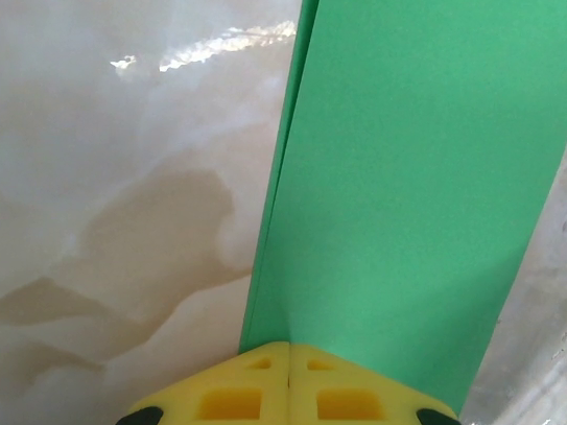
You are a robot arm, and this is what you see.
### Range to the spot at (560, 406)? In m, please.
0.225 meters

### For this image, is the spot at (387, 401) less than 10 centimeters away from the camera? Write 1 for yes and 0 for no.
1

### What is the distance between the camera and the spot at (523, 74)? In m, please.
0.110 meters

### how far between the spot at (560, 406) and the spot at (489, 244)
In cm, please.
16.6 centimeters

